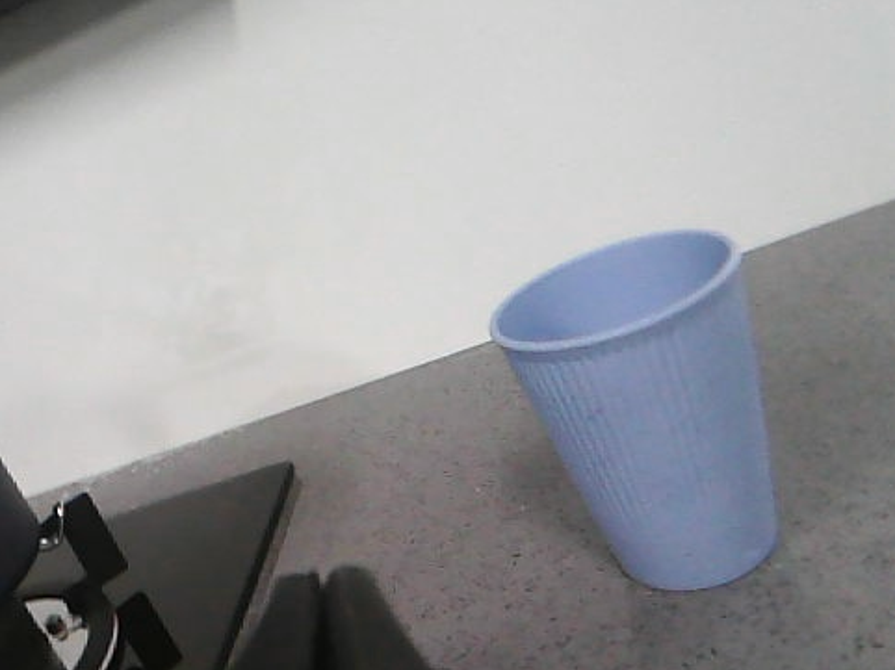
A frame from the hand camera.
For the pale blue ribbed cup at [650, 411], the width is 68 mm.
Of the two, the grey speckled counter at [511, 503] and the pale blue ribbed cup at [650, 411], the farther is the grey speckled counter.
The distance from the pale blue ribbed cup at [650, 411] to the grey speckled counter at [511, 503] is 146 mm.
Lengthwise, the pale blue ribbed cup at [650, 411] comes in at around 124 mm.
